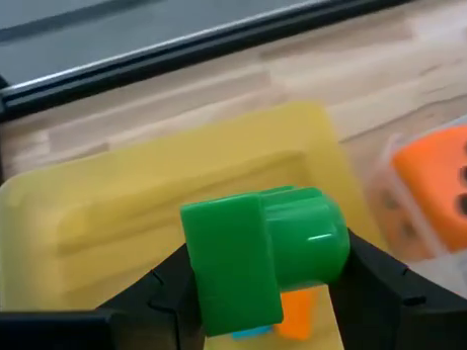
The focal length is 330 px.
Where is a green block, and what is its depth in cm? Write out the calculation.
Location: (267, 242)
Edges: (195, 271), (348, 241)
Apparent size = sqrt((348 - 195)^2 + (271 - 241)^2) = 156 px
True size ≈ 3.8 cm
Depth = focal length * true size / apparent size = 330 * 3.8 / 156 = 8.0 cm
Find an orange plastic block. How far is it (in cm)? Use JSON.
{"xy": [466, 172], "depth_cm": 21.7}
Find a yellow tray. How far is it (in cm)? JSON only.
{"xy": [87, 210], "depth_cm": 29.9}
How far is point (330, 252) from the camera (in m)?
0.08
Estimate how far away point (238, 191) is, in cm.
30.3
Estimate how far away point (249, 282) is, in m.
0.08
